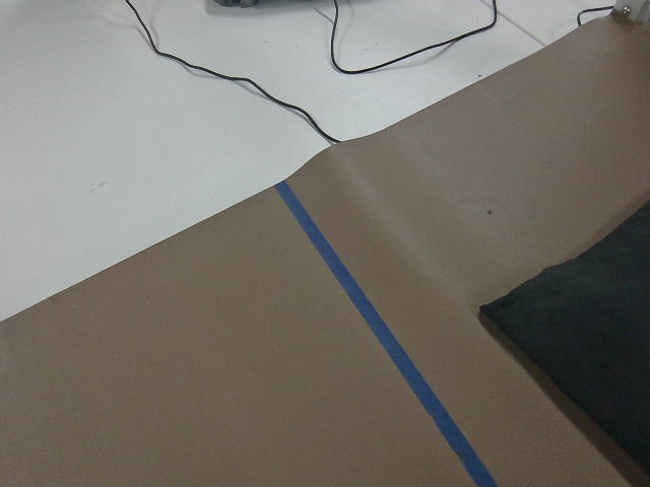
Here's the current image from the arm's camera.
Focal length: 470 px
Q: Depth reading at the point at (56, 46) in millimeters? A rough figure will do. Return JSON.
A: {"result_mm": 691}
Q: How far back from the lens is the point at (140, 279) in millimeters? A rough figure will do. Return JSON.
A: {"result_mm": 354}
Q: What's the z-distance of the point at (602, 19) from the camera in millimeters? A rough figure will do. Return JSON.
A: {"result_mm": 450}
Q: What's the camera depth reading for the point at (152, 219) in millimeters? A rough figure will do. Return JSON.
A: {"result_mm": 511}
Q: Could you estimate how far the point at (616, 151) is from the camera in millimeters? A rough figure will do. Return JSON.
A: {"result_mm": 373}
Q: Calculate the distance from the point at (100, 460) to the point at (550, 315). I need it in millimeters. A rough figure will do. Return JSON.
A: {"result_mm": 300}
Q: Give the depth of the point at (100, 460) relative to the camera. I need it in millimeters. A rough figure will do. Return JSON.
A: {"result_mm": 291}
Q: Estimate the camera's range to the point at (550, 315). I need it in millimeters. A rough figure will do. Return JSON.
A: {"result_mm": 308}
